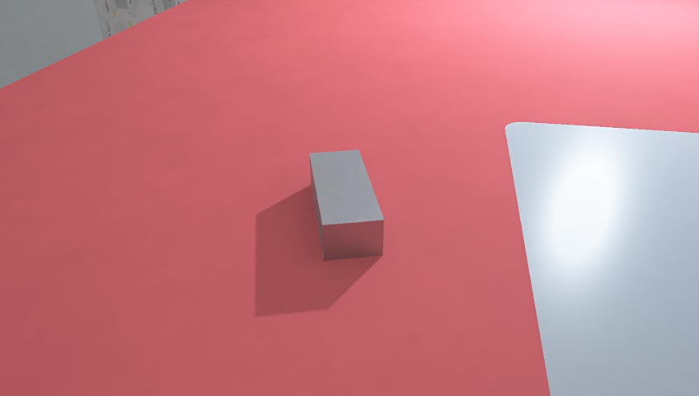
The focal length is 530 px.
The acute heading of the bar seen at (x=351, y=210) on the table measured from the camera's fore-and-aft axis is 8°.
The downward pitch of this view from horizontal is 31°.
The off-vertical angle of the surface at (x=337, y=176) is 90°.
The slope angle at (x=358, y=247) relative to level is 90°.
